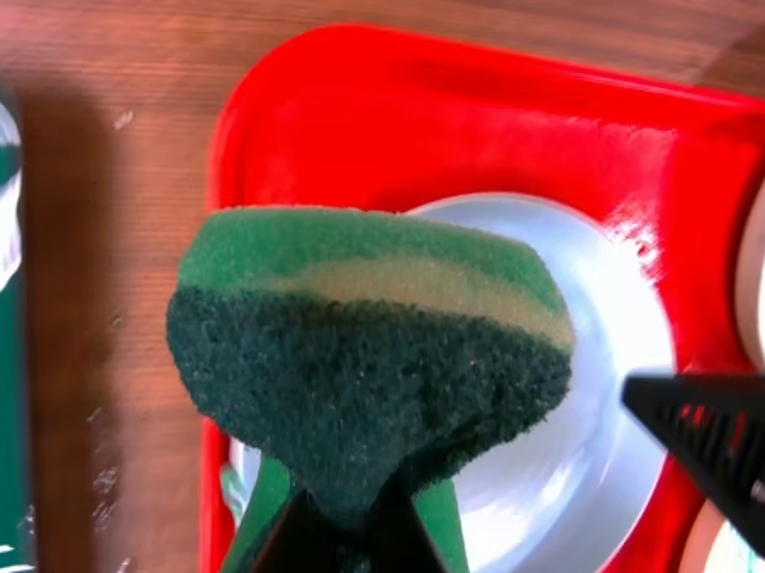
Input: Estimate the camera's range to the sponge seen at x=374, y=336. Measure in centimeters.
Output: The depth is 7.3 cm.
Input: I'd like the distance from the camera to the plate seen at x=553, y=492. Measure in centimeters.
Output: 25.6 cm, roughly.
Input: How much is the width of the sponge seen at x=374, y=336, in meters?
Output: Around 0.052 m, I'd say.
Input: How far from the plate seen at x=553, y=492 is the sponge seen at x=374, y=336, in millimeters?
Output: It's about 219 mm.
